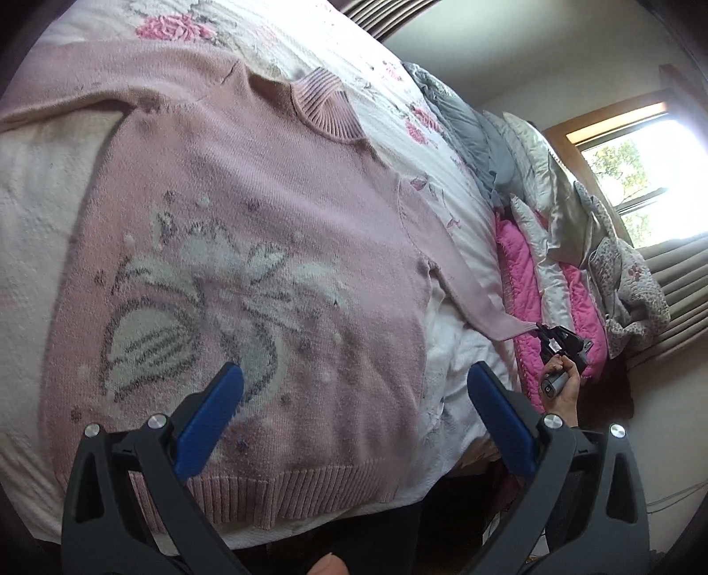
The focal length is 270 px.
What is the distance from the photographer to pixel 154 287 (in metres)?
0.17

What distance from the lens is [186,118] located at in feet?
0.61

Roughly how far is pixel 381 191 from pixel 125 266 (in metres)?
0.38

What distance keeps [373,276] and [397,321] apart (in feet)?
0.21

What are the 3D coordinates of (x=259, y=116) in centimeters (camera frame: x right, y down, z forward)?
(-12.3, -22.2, 27.7)

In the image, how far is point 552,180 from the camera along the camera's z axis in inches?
29.21

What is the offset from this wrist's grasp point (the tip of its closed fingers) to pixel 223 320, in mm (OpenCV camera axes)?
(-108, -10, 71)

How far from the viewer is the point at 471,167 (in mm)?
842

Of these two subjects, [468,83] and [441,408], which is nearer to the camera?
[441,408]

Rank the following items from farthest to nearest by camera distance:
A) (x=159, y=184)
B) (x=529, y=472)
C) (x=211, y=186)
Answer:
(x=211, y=186)
(x=159, y=184)
(x=529, y=472)

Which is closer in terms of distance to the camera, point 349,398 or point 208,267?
point 208,267

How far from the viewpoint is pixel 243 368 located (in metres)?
0.20

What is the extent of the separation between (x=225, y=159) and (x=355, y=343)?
23.8cm

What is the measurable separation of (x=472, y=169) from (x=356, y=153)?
0.65 meters

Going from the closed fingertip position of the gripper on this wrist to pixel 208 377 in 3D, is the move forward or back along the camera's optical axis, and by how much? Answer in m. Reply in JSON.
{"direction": "forward", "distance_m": 0.051}

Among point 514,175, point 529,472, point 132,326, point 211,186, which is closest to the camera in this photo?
point 529,472

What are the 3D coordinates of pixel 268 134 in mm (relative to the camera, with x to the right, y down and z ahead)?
(-108, -193, 284)

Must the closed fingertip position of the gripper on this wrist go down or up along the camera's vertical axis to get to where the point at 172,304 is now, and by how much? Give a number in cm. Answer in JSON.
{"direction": "up", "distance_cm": 2.3}

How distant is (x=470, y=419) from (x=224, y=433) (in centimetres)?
44.8

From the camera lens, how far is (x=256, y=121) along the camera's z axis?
0.894ft

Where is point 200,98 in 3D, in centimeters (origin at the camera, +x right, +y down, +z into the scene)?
(-16.9, -20.8, 20.2)

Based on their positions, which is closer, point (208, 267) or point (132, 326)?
point (132, 326)

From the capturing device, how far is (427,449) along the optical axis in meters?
0.37

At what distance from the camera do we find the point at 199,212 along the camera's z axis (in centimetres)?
20.2

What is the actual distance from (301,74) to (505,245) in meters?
0.81

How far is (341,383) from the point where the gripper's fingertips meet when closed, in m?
0.15

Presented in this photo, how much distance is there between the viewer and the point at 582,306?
0.64 metres
